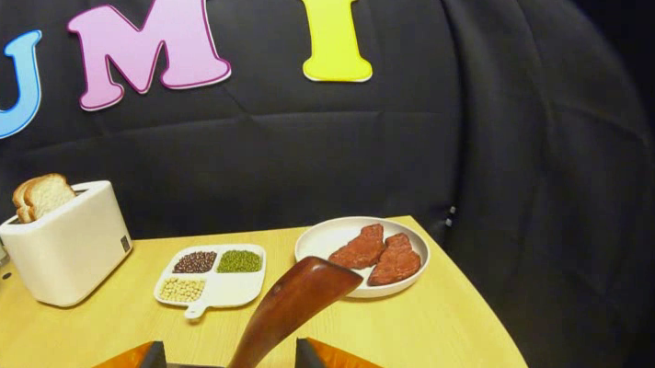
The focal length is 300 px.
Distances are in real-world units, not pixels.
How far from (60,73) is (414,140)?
0.871m

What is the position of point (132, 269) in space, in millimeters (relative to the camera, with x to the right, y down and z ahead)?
(-327, 165, 400)

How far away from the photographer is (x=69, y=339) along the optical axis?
0.218m

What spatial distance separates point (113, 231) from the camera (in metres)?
0.399

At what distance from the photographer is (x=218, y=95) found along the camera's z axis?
55.7 centimetres

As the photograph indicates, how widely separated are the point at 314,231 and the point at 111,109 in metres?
0.516

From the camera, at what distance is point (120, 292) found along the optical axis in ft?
1.104

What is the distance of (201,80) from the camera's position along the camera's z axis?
1.770ft

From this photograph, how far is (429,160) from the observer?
29.20 inches

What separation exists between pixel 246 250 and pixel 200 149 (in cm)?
27.8

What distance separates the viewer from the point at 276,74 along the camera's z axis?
57.9 centimetres

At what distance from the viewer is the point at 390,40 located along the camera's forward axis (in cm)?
62.6

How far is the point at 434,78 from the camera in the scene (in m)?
0.684

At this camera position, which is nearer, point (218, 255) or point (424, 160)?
point (218, 255)

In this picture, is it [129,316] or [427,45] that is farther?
[427,45]

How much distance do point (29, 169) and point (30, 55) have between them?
35.4 centimetres

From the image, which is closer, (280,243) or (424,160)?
(280,243)

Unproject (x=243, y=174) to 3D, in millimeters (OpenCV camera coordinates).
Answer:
(-181, -25, 619)

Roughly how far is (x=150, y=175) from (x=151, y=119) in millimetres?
144

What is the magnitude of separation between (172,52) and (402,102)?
528 mm

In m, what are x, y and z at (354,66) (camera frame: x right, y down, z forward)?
(0.081, -0.296, 0.621)
